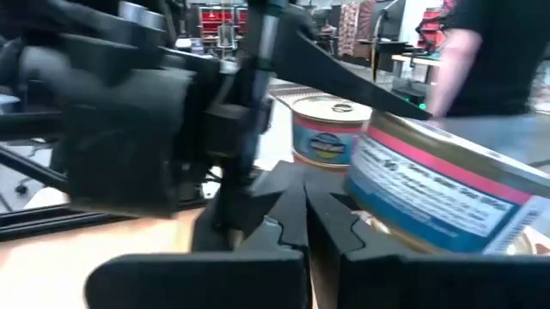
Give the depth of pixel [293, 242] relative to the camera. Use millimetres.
64
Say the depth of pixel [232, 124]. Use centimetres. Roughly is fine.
13
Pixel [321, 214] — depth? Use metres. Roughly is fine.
0.08
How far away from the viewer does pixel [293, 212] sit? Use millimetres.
81
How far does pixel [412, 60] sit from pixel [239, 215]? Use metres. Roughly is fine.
3.65
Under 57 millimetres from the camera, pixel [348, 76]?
no
